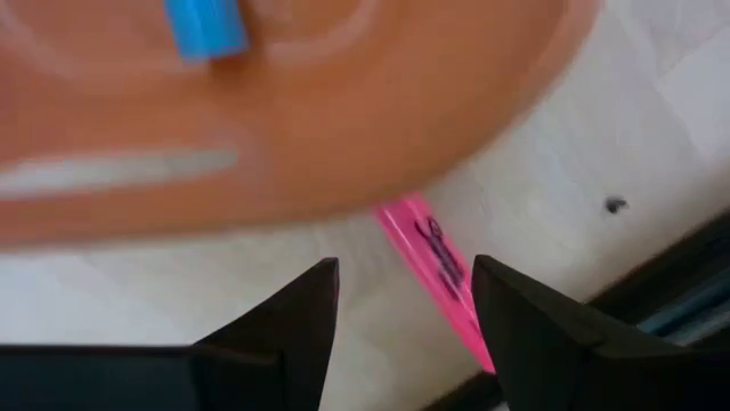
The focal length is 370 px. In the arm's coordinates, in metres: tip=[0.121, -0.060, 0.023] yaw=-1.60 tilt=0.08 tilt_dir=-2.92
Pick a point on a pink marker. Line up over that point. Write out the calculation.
Pink marker: pixel (435, 260)
Spot straight below the gripper: (392, 213)
Gap right in the image ≈ 0.018 m
Gap up in the image ≈ -0.020 m
Image right, in the arm's axes = (cos(yaw), sin(yaw)) = (cos(-1.60), sin(-1.60)) = (-0.029, -1.000)
Image up, in the arm's axes = (-sin(yaw), cos(yaw)) = (1.000, -0.029)
Move = gap right * image right + gap up * image up = 0.018 * (-0.029, -1.000) + (-0.020) * (1.000, -0.029) = (-0.021, -0.017) m
Target = tip + move = (0.121, -0.060) + (-0.021, -0.017) = (0.100, -0.077) m
Distance to move = sqrt((-0.021)^2 + (-0.017)^2) = 0.027 m
Lined up already (within 0.02 m)? 0.027 >= 0.02, so no
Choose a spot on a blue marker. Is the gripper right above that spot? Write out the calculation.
Blue marker: pixel (209, 30)
Spot straight below the gripper: (392, 213)
Gap right in the image ≈ -0.055 m
Gap up in the image ≈ 0.064 m
Image right, in the arm's axes = (cos(yaw), sin(yaw)) = (cos(-1.60), sin(-1.60)) = (-0.029, -1.000)
Image up, in the arm's axes = (-sin(yaw), cos(yaw)) = (1.000, -0.029)
Move = gap right * image right + gap up * image up = -0.055 * (-0.029, -1.000) + 0.064 * (1.000, -0.029) = (0.066, 0.053) m
Target = tip + move = (0.121, -0.060) + (0.066, 0.053) = (0.187, -0.007) m
Distance to move = sqrt(0.066^2 + 0.053^2) = 0.085 m
Lined up (within 0.02 m)? 0.085 >= 0.02, so no
